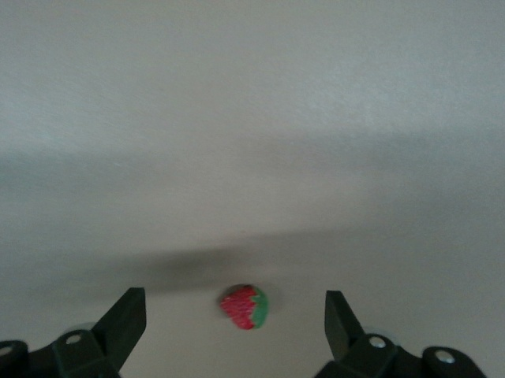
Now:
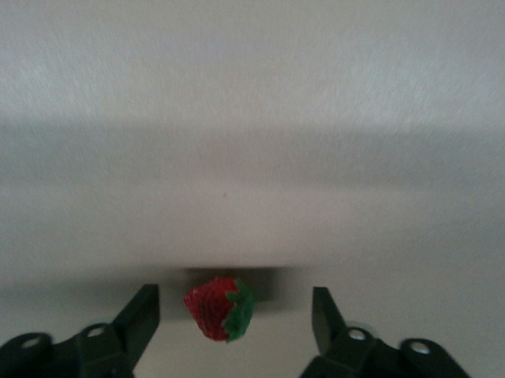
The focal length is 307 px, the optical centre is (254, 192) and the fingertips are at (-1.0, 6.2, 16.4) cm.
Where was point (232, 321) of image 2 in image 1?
[254, 317]
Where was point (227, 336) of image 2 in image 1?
[251, 326]
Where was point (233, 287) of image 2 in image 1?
[252, 294]
